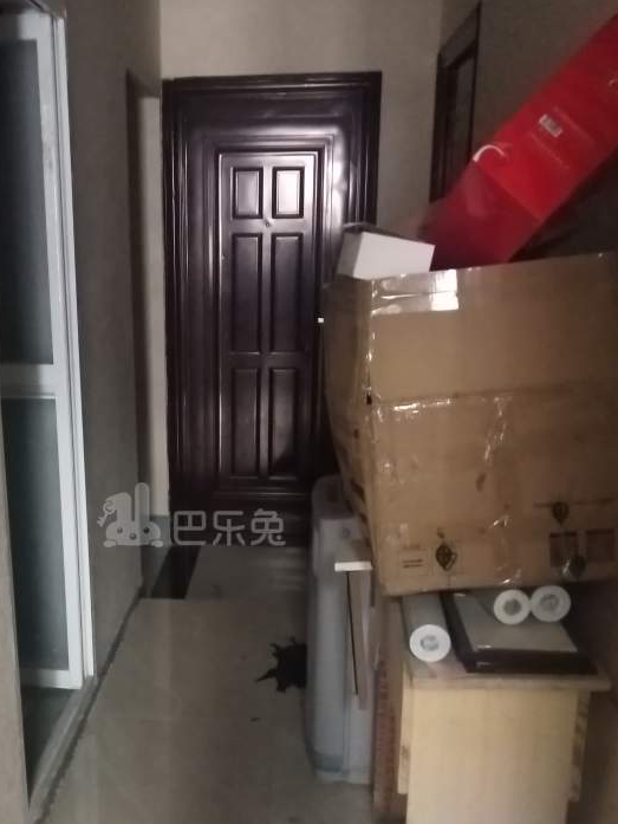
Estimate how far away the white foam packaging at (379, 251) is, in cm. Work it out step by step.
Edges: (339, 248), (431, 268)
Physical size ~ 19.9 cm
Apparent size = sqrt((431 - 339)**2 + (268 - 248)**2) = 94 px
Focal length ~ 1090 px
Depth = focal length * physical size / apparent size = 1090 * 19.9 / 94 = 230.8 cm
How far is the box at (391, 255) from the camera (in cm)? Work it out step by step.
Edges: (339, 250), (431, 269)
Physical size ~ 19.8 cm
Apparent size = sqrt((431 - 339)**2 + (269 - 250)**2) = 94 px
Depth = focal length * physical size / apparent size = 1090 * 19.8 / 94 = 229.6 cm
